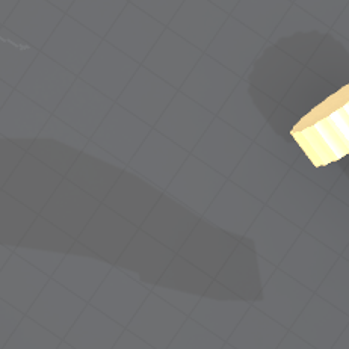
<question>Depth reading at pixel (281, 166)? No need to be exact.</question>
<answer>In this image, the depth of pixel (281, 166) is roughly 178 millimetres.</answer>
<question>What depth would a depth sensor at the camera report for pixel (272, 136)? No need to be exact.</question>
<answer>Pixel (272, 136) has a depth from the camera of 177 millimetres.</answer>
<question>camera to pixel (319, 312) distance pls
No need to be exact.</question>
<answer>In camera coordinates, pixel (319, 312) has a depth of 181 millimetres.</answer>
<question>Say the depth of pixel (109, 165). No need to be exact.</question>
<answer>The distance between the camera and pixel (109, 165) comes out to 175 millimetres.</answer>
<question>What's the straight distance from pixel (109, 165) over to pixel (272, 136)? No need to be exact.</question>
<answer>The vector from pixel (109, 165) to pixel (272, 136) has a length of 30 millimetres.</answer>
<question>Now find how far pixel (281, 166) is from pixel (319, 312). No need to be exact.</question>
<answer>Straight-line distance, pixel (319, 312) to pixel (281, 166): 28 millimetres.</answer>
